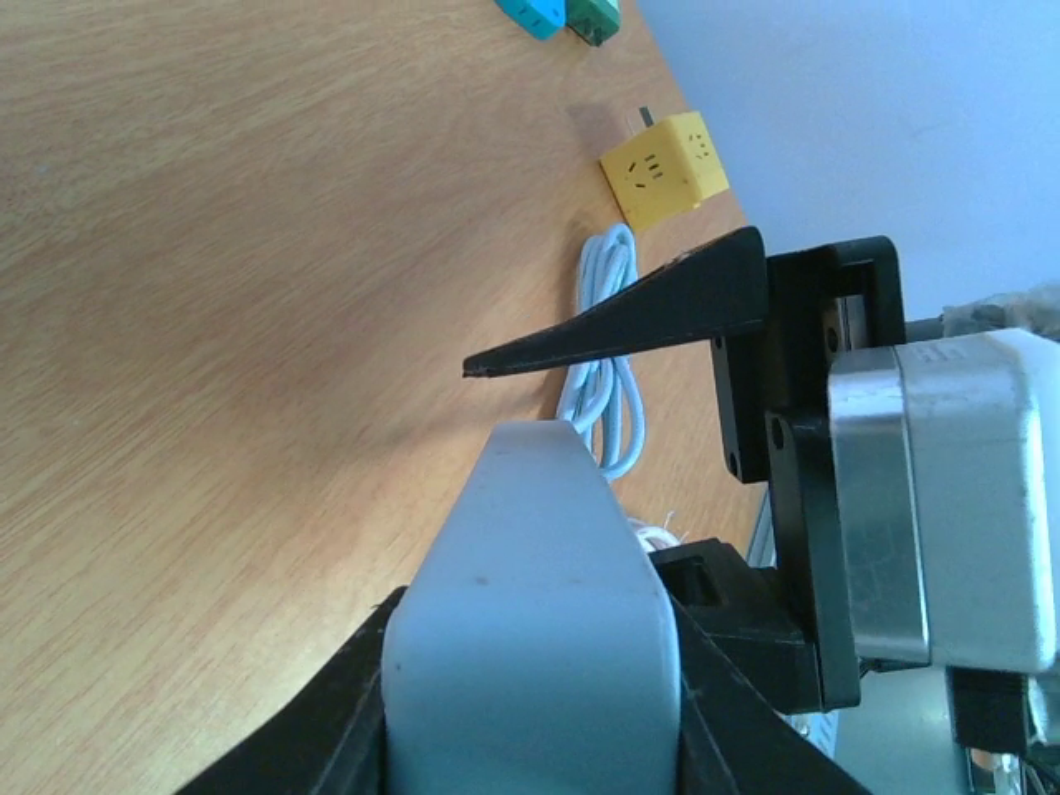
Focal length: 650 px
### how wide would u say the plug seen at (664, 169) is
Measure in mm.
74 millimetres

